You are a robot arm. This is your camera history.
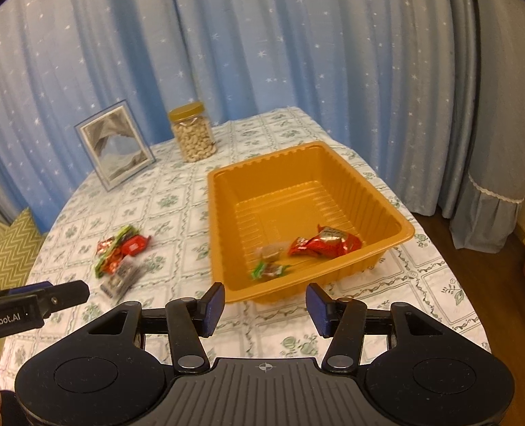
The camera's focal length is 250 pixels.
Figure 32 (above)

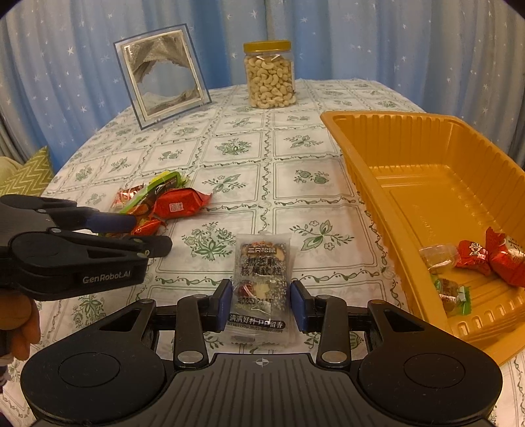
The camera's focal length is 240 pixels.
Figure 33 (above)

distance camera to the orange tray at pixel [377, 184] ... 146 millimetres
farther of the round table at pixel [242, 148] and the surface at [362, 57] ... the surface at [362, 57]
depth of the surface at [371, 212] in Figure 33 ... 198 millimetres
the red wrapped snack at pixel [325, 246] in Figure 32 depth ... 291 millimetres
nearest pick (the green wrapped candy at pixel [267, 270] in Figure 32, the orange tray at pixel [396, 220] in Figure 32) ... the orange tray
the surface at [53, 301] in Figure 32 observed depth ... 124 millimetres
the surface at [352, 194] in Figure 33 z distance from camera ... 235 millimetres
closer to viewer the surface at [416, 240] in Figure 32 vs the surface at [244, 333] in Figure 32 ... the surface at [244, 333] in Figure 32
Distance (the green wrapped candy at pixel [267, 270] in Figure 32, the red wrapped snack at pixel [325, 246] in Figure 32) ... 74 millimetres
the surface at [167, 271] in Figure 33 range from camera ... 195 millimetres
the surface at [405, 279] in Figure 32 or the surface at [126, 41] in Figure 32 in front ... the surface at [405, 279] in Figure 32
